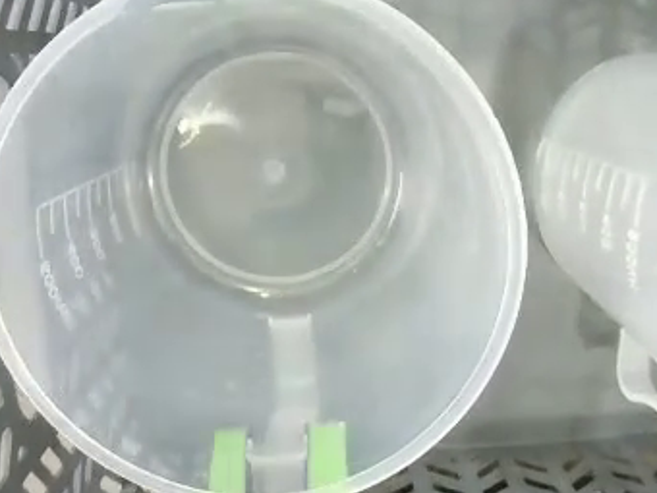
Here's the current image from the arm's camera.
1. I want to know how far the spot at pixel 511,420 is from the camera.
(a) 55.6 cm
(b) 12.1 cm
(c) 26.0 cm
(c)
2. Tell me the distance between the camera and the spot at pixel 66,490.
(a) 11.9 cm
(b) 40.2 cm
(c) 26.8 cm
(d) 17.8 cm
(d)
3. Camera-to-spot at pixel 95,221 range?
(a) 27.2 cm
(b) 15.7 cm
(b)
4. How much greater is the camera distance to the spot at pixel 277,105 than to the spot at pixel 10,273?
(a) 19.8 cm
(b) 8.5 cm
(c) 13.0 cm
(d) 5.6 cm
(b)
5. What's the distance to the spot at pixel 310,275 from the camera position?
(a) 43.9 cm
(b) 21.7 cm
(c) 30.9 cm
(b)
6. Could you estimate how far the spot at pixel 53,225 is from the camera?
(a) 13.4 cm
(b) 8.6 cm
(a)
7. If you measured straight from the spot at pixel 10,273 to the spot at pixel 66,490 with a ruler, what would you get?
(a) 6.1 cm
(b) 8.9 cm
(b)
